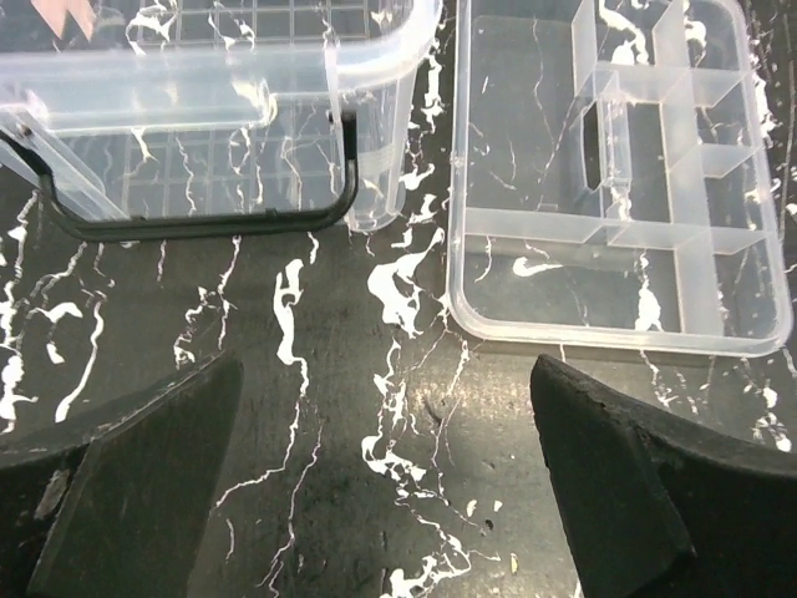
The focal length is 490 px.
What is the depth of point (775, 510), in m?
0.055
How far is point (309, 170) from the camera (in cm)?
25.9
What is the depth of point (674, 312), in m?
0.242
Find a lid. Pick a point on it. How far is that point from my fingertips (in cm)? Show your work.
Where the fingertips would meet: at (383, 365), depth: about 14.9 cm
Lid: at (615, 224), depth: about 24.3 cm
Forward = object depth - fingertip depth = 24.3 - 14.9 = 9.4 cm
Right of the fingertips: about 11.5 cm
Down from the fingertips: about -5.8 cm
Total distance = sqrt(forward^2 + right^2 + down^2) = sqrt(9.4^2 + 11.5^2 + (-5.8)^2) = 15.9 cm
